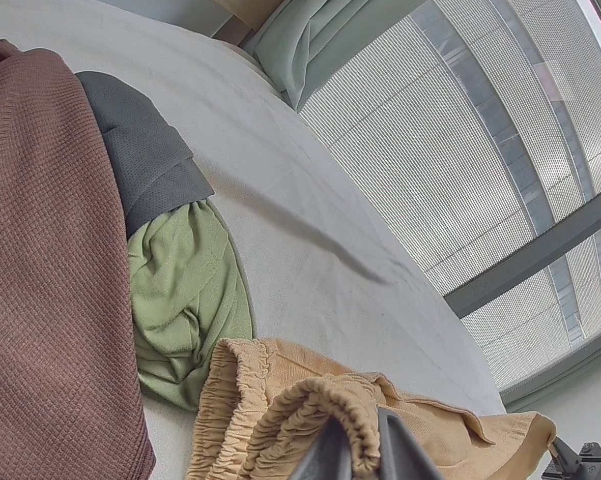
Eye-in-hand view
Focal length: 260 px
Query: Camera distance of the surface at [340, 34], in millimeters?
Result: 802
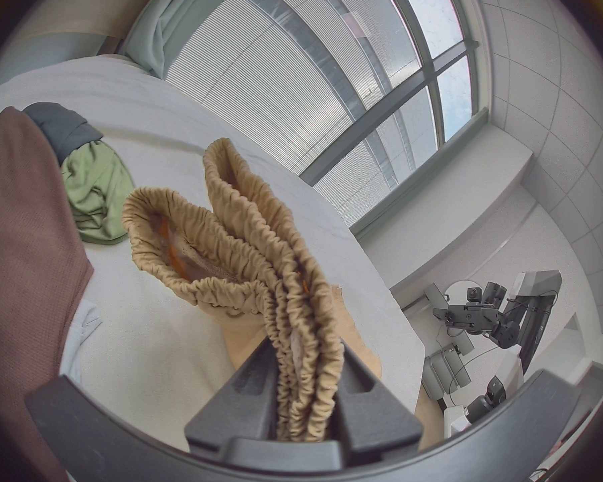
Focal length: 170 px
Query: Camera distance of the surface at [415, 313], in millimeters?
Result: 2096
